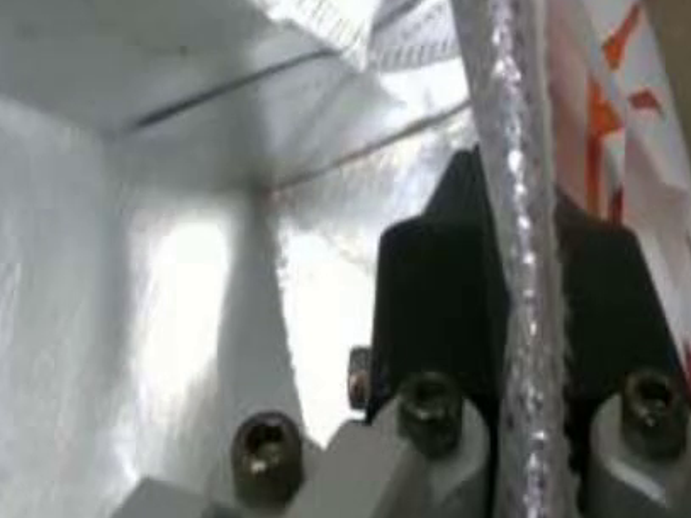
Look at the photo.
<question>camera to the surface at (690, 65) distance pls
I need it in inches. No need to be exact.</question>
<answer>The surface at (690, 65) sits about 29 inches away.</answer>
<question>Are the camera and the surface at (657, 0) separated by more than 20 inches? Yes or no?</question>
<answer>Yes.</answer>
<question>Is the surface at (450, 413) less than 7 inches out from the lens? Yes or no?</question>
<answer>Yes.</answer>
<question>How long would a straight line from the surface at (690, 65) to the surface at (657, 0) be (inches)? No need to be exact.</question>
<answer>Roughly 3 inches in a straight line.</answer>
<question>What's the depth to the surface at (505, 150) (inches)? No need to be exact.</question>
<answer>About 4 inches.</answer>
